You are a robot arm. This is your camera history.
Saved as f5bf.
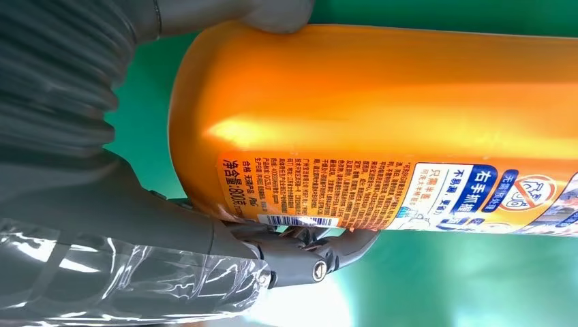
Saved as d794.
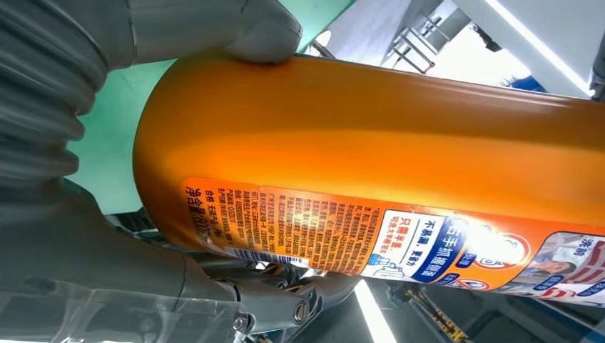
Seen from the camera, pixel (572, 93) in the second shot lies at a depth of 54 inches.
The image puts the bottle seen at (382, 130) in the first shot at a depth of 5 inches.
